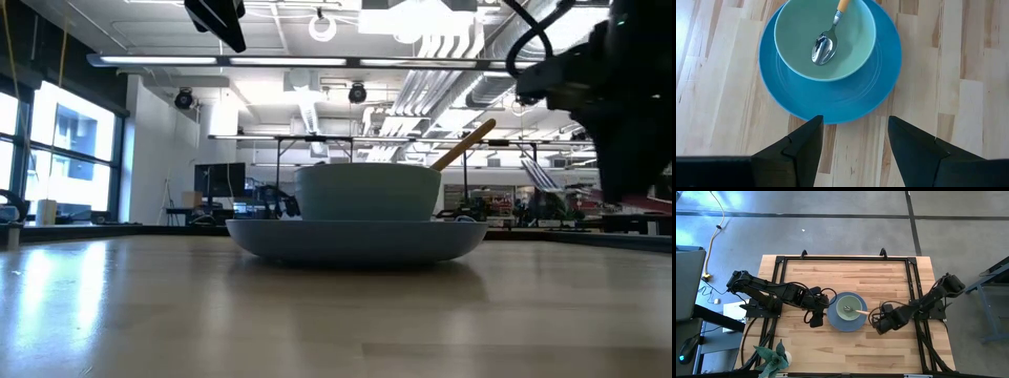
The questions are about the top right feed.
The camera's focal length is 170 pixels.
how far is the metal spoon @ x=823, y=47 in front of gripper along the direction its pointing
0.192 m along the approach axis.
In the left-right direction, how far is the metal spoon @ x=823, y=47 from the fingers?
0.044 m left, more or less.
